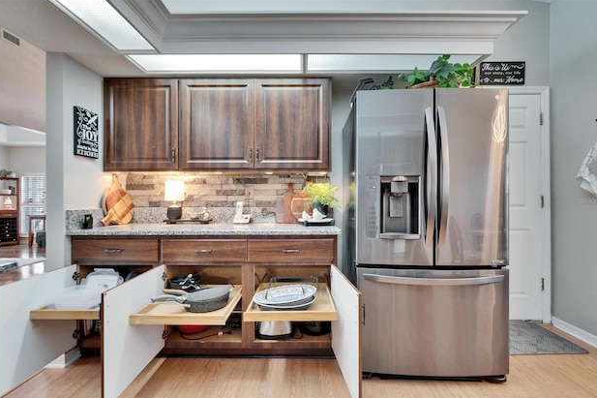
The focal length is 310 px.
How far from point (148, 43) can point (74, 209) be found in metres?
1.27

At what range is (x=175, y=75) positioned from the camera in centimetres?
245

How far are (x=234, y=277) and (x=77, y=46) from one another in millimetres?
1946

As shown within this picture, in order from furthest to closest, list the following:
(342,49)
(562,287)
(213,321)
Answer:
(562,287) → (342,49) → (213,321)

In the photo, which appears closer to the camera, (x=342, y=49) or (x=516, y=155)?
(x=342, y=49)

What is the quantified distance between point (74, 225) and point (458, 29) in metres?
2.92

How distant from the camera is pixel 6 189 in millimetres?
2063

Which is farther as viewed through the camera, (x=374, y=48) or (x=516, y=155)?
(x=516, y=155)

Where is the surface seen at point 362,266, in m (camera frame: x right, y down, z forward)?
(0.41, 0.43, 1.98)

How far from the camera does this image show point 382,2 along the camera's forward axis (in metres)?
2.65

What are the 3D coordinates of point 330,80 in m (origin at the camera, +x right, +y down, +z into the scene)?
(0.25, -0.93, 2.47)

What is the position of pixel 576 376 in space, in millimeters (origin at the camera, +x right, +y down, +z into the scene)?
(1791, 1141, 1992)

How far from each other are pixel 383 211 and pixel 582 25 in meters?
2.36

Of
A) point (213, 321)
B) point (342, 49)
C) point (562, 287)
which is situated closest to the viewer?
point (213, 321)

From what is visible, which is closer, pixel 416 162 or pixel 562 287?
pixel 416 162

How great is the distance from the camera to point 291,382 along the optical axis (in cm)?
194

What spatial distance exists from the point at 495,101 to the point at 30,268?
3104 millimetres

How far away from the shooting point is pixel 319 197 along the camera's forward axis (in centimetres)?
239

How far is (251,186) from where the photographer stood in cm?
278

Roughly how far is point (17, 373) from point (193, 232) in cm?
122

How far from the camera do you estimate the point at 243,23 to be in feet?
6.62

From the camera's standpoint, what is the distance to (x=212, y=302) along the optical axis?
1.82 meters

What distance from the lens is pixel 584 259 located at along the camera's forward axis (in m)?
2.46
